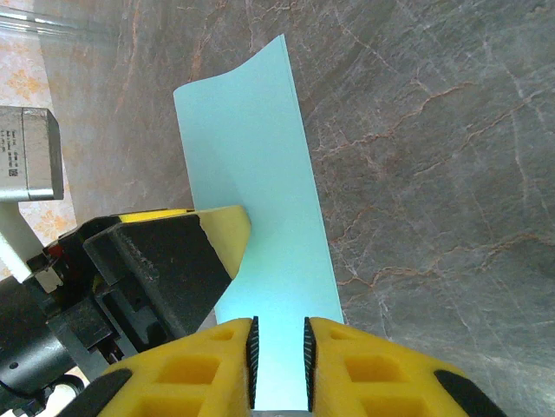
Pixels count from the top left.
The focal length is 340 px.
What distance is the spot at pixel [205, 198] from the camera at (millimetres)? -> 241
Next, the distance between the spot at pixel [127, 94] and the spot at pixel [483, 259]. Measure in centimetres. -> 33.4
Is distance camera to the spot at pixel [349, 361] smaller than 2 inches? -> no
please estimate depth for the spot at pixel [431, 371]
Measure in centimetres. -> 6.4
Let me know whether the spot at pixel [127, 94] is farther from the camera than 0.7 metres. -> no
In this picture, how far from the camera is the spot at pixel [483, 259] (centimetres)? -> 10.9
